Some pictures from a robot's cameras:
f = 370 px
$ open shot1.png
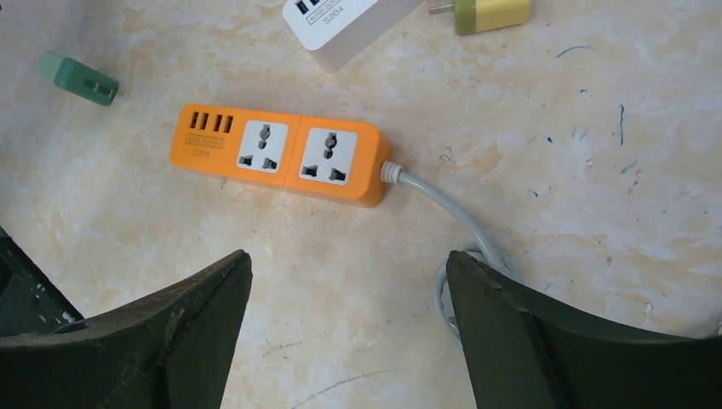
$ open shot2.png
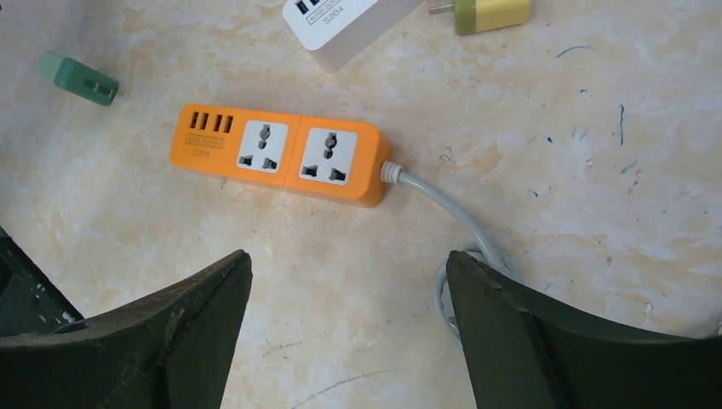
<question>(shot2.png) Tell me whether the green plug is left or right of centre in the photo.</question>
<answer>left</answer>
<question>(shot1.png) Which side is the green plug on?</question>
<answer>left</answer>
